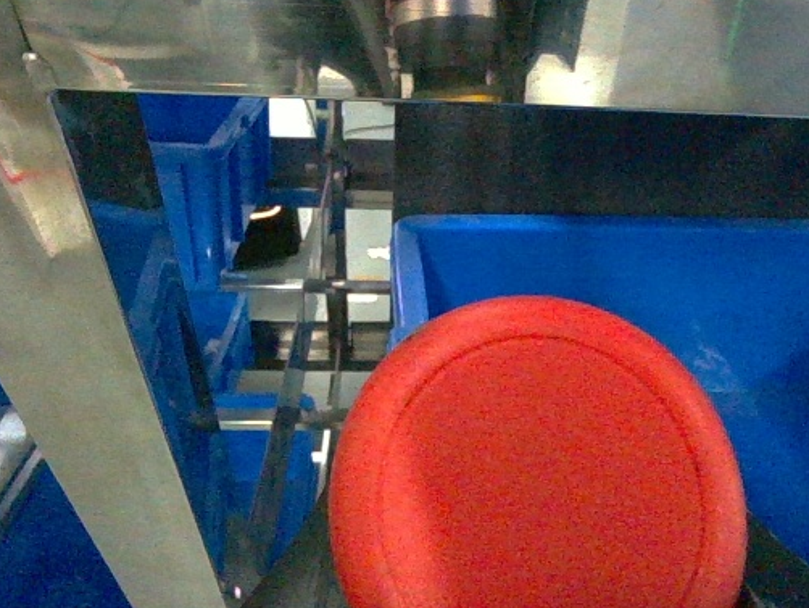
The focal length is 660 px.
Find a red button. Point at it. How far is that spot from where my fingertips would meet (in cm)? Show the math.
Where the fingertips would meet: at (499, 398), depth ≈ 10.0 cm
Red button: at (540, 470), depth ≈ 6.4 cm
Forward = object depth - fingertip depth = 6.4 - 10.0 = -3.6 cm
Right of the fingertips ≈ 0.1 cm
Down from the fingertips ≈ -0.1 cm
Total distance = √(forward² + right² + down²) = √((-3.6)² + 0.1² + (-0.1)²) = 3.6 cm
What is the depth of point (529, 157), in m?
0.446
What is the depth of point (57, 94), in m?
0.119
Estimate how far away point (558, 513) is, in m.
0.063
